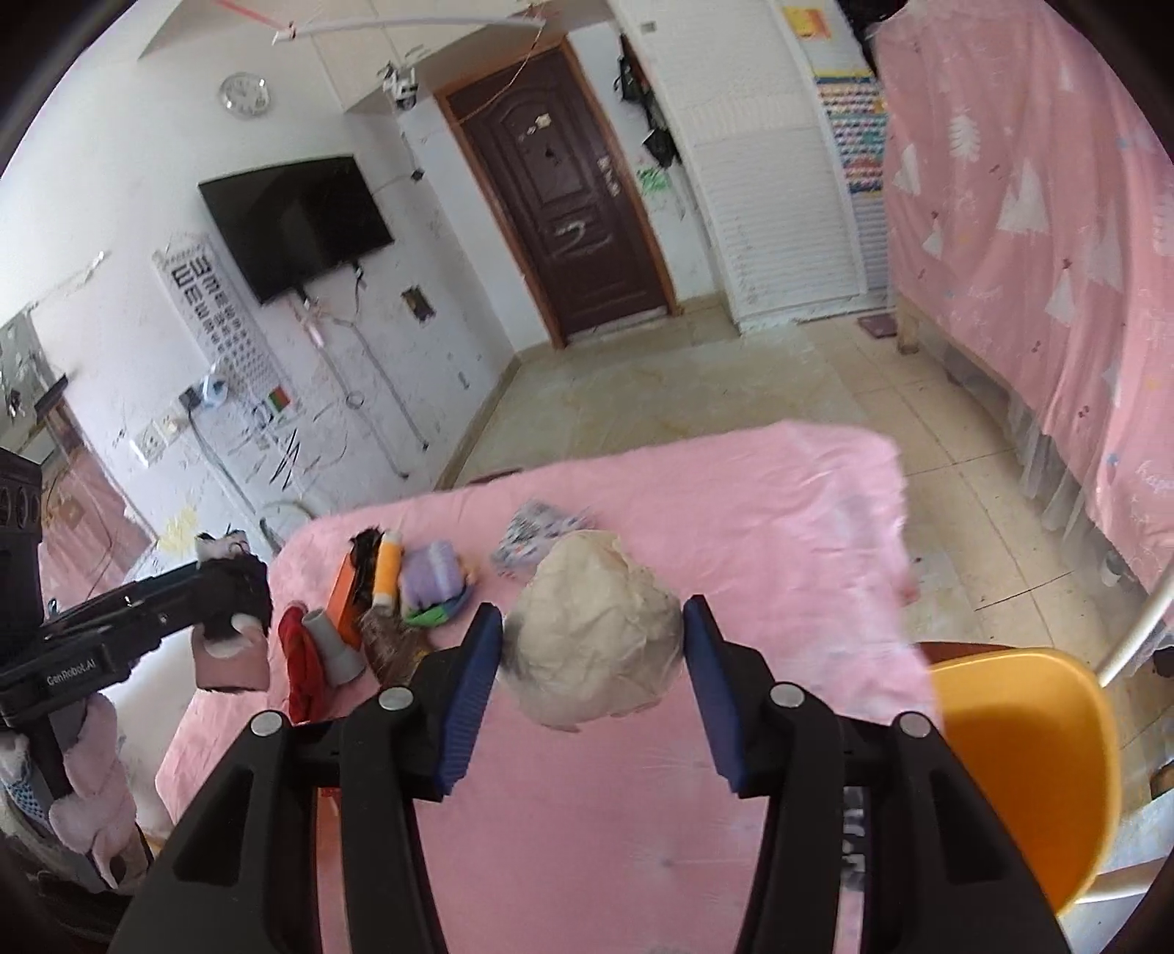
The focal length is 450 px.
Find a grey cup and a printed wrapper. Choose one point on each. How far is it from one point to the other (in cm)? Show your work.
Grey cup: at (334, 646), depth ≈ 25.3 cm
Printed wrapper: at (540, 529), depth ≈ 27.1 cm
Gap across the image ≈ 15.9 cm
Depth gap = 27.1 − 25.3 = 1.8 cm
Total distance = √(gap across the image² + depth gap²) = √(15.9² + 1.8²) = 16.0 cm
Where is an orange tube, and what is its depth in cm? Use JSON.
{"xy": [389, 569], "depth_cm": 27.7}
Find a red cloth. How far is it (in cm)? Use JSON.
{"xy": [301, 661], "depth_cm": 23.1}
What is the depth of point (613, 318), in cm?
283.9
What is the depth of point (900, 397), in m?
1.375
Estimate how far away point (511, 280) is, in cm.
270.9
